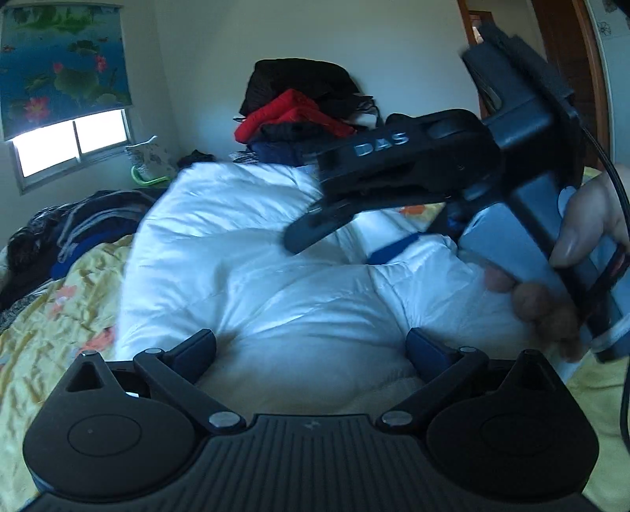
1. what is distance between point (409, 81) and point (217, 74)
A. 41.5 in
B. 61.8 in
B
2. What's the depth to point (289, 422)?
A. 1.1 in
B. 5.0 in
C. 2.3 in
D. 10.8 in
C
3. Who's farther from the camera here, point (409, 81) or point (217, 74)?
A. point (217, 74)
B. point (409, 81)
A
4. Need depth of point (543, 381) from the camera.
A. 2.6 in
B. 4.2 in
A
5. Would you say point (120, 225) is behind point (231, 193), depth-wise, from the camera's view?
A. No
B. Yes
B
